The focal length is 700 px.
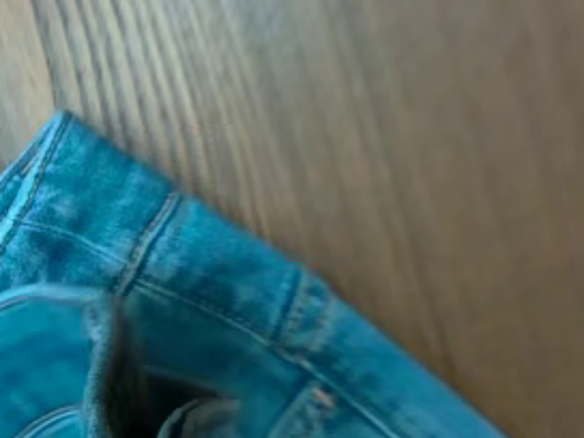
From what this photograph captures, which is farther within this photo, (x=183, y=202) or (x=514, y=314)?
(x=514, y=314)

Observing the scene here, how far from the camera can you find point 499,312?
227mm

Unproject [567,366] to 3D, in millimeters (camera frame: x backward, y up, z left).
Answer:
(-232, -45, -82)

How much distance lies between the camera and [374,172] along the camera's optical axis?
0.217m

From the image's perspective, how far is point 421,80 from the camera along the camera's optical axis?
218 mm

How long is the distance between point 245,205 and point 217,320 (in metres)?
0.036

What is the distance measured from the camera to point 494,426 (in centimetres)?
22.8

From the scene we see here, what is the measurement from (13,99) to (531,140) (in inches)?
6.08

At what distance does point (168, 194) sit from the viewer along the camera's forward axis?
0.202 m

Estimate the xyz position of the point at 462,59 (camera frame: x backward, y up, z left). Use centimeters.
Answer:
(-22.0, 4.7, -4.9)

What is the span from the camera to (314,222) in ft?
0.704

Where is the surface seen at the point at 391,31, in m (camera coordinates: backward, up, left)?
(-0.216, 0.055, -0.028)

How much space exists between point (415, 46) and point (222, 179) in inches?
2.71

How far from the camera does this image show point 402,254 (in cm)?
22.0

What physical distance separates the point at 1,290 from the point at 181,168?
6.5cm

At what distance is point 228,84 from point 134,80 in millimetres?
28

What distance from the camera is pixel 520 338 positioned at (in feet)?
0.750

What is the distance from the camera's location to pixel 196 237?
203 millimetres

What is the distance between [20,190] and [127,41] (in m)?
0.054
